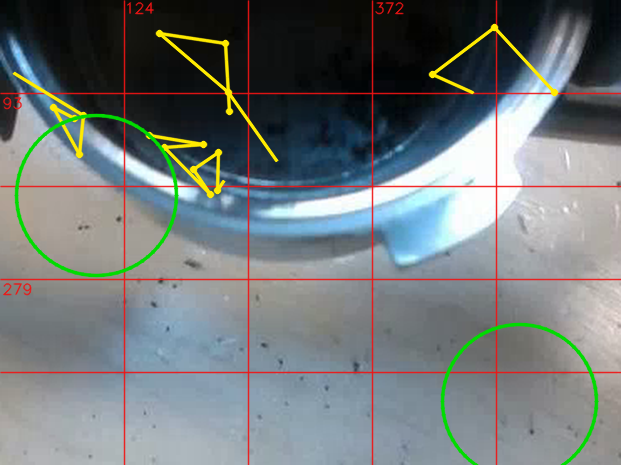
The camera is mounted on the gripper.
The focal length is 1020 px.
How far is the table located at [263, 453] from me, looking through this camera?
26.7 cm.
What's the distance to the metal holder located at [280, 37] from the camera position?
About 12.0 cm from the camera.
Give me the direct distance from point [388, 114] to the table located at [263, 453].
Straight line: 16.8 cm.
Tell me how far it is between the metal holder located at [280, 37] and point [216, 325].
They're about 15.6 cm apart.
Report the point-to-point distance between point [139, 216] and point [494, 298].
Approximately 10.2 cm.
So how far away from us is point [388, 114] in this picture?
It's roughly 11.7 cm from the lens.
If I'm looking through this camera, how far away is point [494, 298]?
29.0 cm from the camera.
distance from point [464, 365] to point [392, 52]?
Estimated: 18.0 cm.
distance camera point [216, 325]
26.7 cm, roughly.
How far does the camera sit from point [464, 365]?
Somewhere near 28.5 cm.
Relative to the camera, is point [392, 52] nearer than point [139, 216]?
yes
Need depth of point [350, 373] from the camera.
I'd say 27.6 cm.
